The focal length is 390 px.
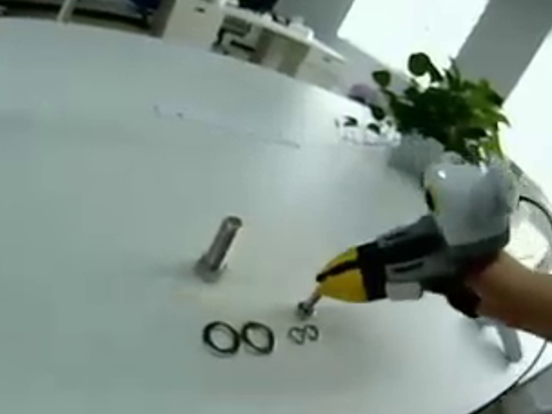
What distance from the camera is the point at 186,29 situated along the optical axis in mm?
2910

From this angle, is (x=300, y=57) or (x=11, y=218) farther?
(x=300, y=57)

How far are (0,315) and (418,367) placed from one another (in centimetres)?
44.1

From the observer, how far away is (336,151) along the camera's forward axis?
2.882 feet

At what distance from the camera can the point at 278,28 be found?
3.415 metres

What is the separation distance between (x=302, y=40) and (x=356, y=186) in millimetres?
3135

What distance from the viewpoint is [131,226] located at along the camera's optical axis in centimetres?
38.0

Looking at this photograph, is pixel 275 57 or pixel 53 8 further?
pixel 53 8

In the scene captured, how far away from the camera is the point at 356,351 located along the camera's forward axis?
0.384m

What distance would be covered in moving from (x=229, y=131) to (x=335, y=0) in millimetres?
4700

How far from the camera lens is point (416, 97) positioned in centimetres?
101.8

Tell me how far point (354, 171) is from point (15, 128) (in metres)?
0.651

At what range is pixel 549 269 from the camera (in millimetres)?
1068

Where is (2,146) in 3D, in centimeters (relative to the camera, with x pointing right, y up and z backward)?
(-33.1, 9.3, -38.8)

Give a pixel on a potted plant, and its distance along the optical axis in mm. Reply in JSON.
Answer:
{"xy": [436, 111], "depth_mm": 965}

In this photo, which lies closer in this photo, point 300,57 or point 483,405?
point 483,405

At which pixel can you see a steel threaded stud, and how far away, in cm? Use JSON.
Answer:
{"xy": [218, 246], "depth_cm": 35.4}

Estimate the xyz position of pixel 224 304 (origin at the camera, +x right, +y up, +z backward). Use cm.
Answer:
(-4.8, -9.1, -35.2)

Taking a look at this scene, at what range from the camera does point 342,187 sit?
0.715m
